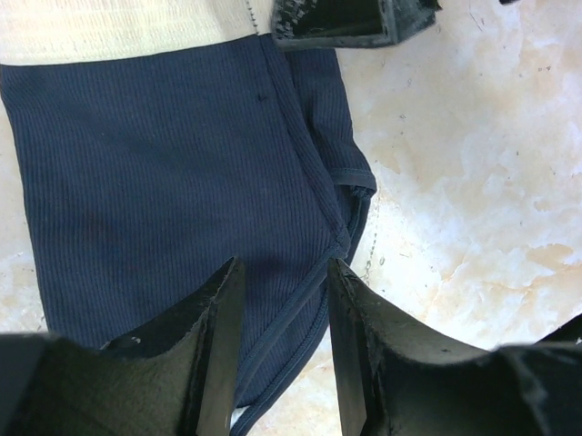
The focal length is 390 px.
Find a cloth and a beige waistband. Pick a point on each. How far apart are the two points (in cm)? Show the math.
Cloth: at (194, 165), depth ~ 18.6 cm
Beige waistband: at (44, 32), depth ~ 16.7 cm
Difference across the image ~ 8.2 cm
Depth difference = 18.6 - 16.7 = 1.9 cm
Distance = sqrt(difference across the image**2 + depth difference**2) = sqrt(8.2**2 + 1.9**2) = 8.4 cm
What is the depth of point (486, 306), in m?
0.23
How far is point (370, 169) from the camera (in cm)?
19.0
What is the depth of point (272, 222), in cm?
19.0
